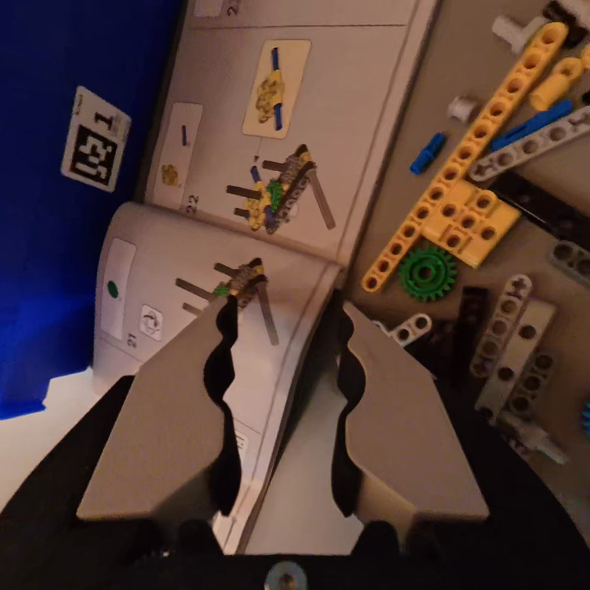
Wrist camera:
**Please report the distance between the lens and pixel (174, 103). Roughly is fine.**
About 21 cm.

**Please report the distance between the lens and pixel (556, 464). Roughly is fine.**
About 12 cm.

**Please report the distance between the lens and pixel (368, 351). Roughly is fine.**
About 10 cm.

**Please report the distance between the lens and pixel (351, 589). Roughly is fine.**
About 4 cm.

